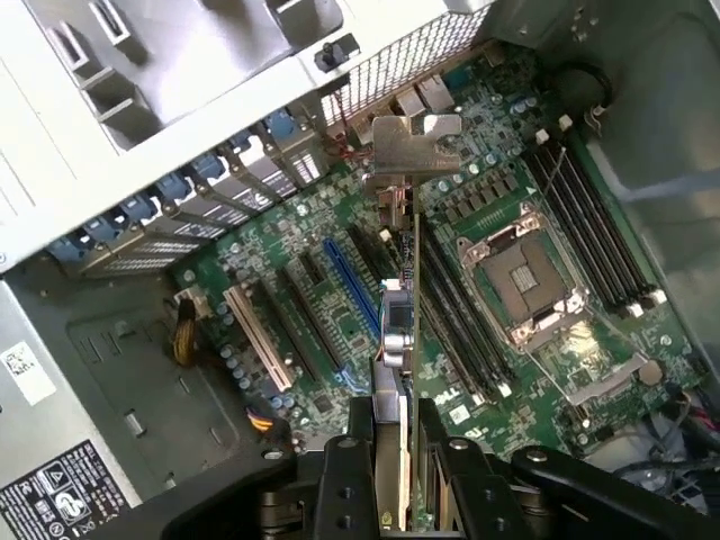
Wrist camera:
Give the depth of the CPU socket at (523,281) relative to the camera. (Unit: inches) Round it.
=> about 13 inches
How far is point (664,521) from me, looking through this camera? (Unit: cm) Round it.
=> about 8 centimeters
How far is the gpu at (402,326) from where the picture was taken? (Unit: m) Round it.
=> about 0.14 meters
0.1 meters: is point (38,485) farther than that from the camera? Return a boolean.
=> true
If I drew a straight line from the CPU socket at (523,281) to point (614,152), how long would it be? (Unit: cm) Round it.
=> about 11 centimeters
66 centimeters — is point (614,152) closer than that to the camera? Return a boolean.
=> true
